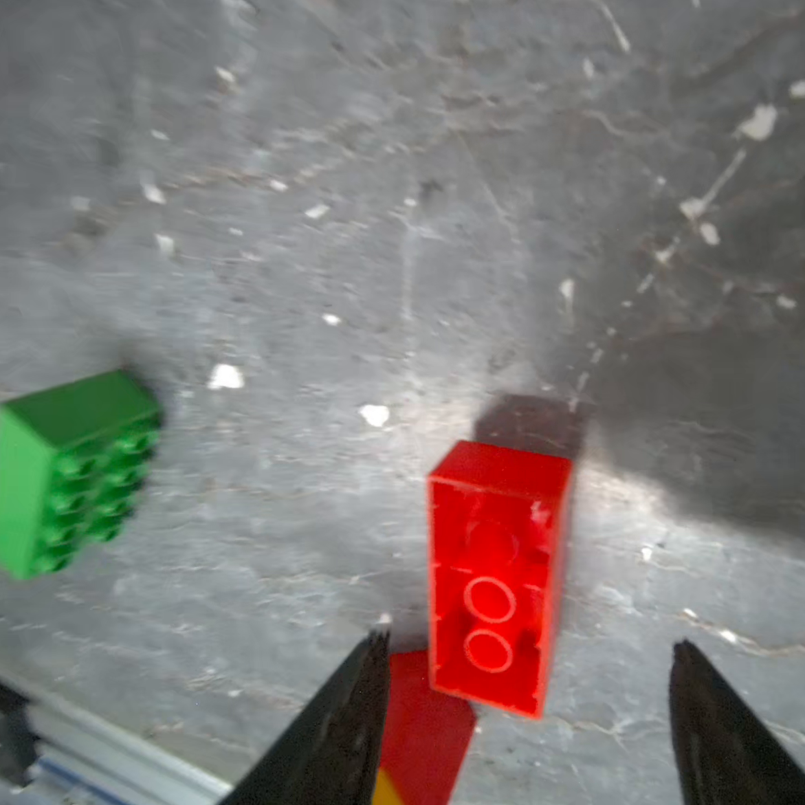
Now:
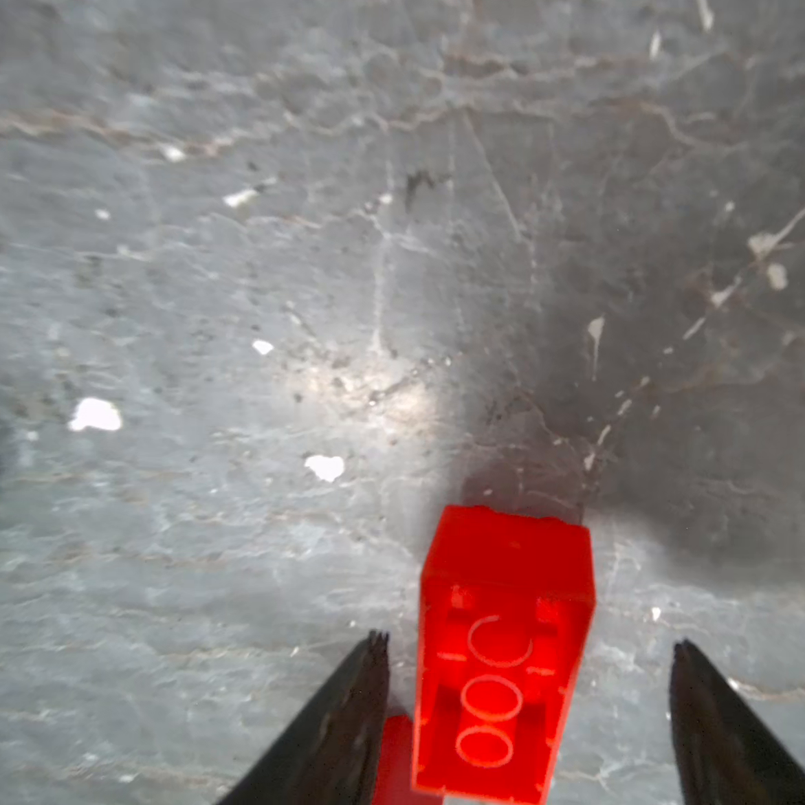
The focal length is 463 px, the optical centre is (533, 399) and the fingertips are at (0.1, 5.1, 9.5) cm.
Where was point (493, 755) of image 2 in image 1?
[496, 661]
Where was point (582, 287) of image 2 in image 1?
[553, 255]
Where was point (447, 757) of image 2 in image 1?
[459, 659]
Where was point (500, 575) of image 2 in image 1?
[489, 482]
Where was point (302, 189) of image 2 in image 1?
[355, 201]
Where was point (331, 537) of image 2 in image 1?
[379, 475]
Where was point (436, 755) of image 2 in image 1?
[450, 656]
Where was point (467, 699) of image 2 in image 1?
[470, 600]
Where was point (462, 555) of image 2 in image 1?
[459, 466]
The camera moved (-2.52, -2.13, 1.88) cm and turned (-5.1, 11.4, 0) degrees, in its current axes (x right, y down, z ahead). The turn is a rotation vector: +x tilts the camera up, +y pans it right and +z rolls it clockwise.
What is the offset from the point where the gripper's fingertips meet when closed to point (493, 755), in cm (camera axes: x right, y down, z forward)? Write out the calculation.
Match in image 1: (496, 661)
Lens distortion: small
With the camera's turn undone = (496, 661) rotated by (5.1, -11.4, 0) degrees = (404, 617)
Parallax in y = 617 − 755 = -138 px
Pixels from centre = 617 − 399 = 218 px
Depth = (focal length × move down − pixels from centre × move ahead) / parallax = (463 × (-2.13) − 218 × 1.88) / (-138) = (-986.19 − 409.84) / (-138) = -1396.03 / (-138) = 10.1 cm
Right of the camera ≈ -0.9 cm
Down from the camera ≈ 7.3 cm
From the fingertips = (right, down, depth) − fingertips = (-0.9, 7.3, 10.1) − (0.1, 5.1, 9.5) = (-1.0, 2.2, 0.6) cm
Between the fingers? no
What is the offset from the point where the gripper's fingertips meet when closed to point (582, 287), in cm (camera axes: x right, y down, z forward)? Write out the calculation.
Match in image 1: (553, 255)
Lens distortion: small
With the camera's turn undone = (553, 255) rotated by (5.1, -11.4, 0) degrees = (459, 206)
Parallax in x = 459 − 582 = -123 px
Pixels from centre = 459 − 533 = -74 px
Depth = (focal length × move right − pixels from centre × move ahead) / parallax = (463 × (-2.52) − (-74) × 1.88) / (-123) = (-1166.76 − (-139.12)) / (-123) = -1027.64 / (-123) = 8.4 cm
Right of the camera = (x − centre x) × depth / focal length = (582 − 533) × 8.4 / 463 = 0.9 cm
Down from the camera = (y − centre y) × depth / focal length = (287 − 399) × 8.4 / 463 = -2.0 cm
From the fingertips = (right, down, depth) − fingertips = (0.9, -2.0, 8.4) − (0.1, 5.1, 9.5) = (0.8, -7.1, -1.1) cm
Between the fingers? no
